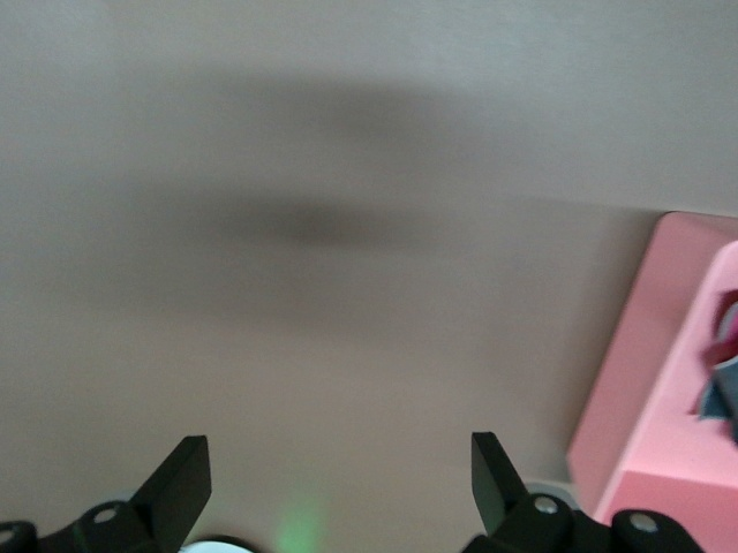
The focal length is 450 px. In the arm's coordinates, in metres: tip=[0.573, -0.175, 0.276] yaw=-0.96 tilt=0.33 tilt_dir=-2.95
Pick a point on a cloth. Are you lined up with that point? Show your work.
Cloth: pixel (721, 366)
Going straight down, the gripper lands at: (397, 222)
Gap right in the image ~ 0.302 m
Gap up in the image ~ -0.123 m
Image right, in the arm's axes = (cos(yaw), sin(yaw)) = (cos(-0.96), sin(-0.96)) = (0.574, -0.819)
Image up, in the arm's axes = (-sin(yaw), cos(yaw)) = (0.819, 0.574)
Move = gap right * image right + gap up * image up = 0.302 * (0.574, -0.819) + (-0.123) * (0.819, 0.574) = (0.073, -0.318) m
New position = tip + move = (0.573, -0.175) + (0.073, -0.318) = (0.646, -0.493) m
Distance to move = sqrt(0.073**2 + (-0.318)**2) = 0.326 m
Lined up (within 0.02 m)? 0.326 >= 0.02, so no
